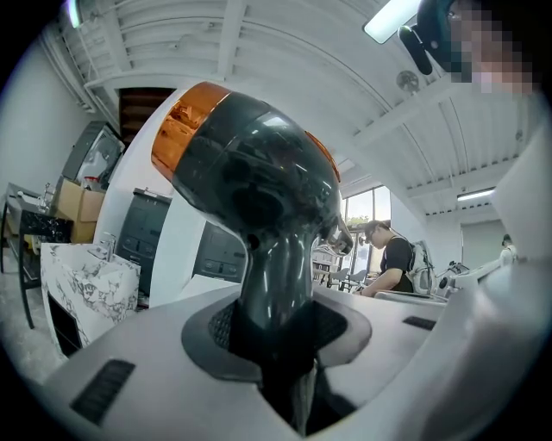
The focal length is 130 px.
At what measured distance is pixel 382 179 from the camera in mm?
1883

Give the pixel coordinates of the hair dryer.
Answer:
(249, 173)

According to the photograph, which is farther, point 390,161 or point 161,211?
point 390,161

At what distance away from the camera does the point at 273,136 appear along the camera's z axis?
6.7cm

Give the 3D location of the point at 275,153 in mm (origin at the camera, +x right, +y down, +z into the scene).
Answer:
(0, -37, 68)

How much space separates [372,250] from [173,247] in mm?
6128

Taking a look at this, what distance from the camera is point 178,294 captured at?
63.1 cm

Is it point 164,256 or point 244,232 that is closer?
point 244,232

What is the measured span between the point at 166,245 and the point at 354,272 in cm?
630.1

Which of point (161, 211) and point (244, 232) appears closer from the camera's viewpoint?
point (244, 232)

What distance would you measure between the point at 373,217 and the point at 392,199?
44.81 inches

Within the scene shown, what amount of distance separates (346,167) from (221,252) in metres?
6.155

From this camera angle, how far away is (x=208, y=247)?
108.7cm

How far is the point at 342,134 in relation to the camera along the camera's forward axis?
4.923 feet

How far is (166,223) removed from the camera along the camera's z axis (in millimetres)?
663

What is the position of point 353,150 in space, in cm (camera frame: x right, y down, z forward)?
(112.2, -102.4, 159.6)

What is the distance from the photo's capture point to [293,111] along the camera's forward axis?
1287mm

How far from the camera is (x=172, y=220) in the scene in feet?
2.224
